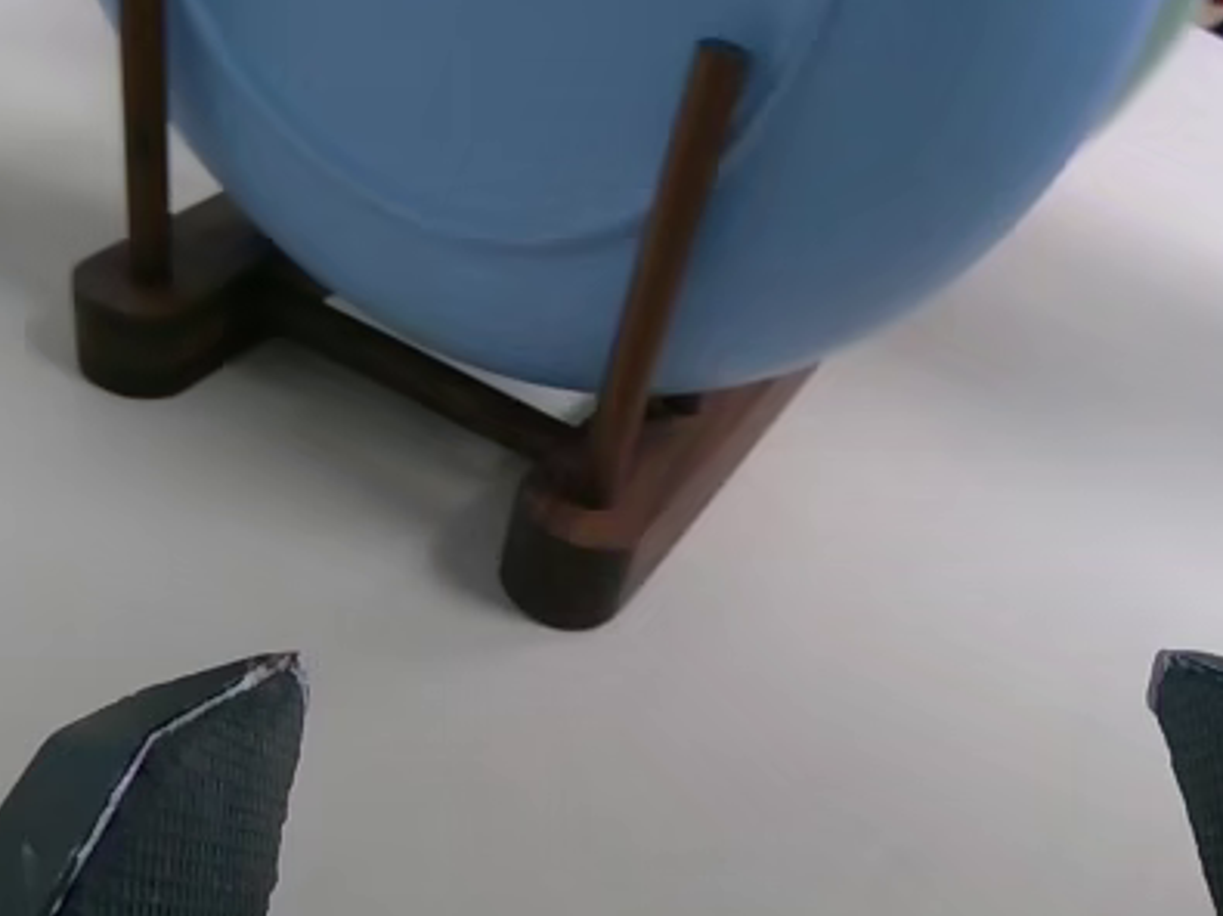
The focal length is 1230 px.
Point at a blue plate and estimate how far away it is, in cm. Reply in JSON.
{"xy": [438, 35], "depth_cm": 16.2}
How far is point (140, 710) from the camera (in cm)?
8.0
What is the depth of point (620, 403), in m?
0.180
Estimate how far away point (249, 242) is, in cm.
21.8
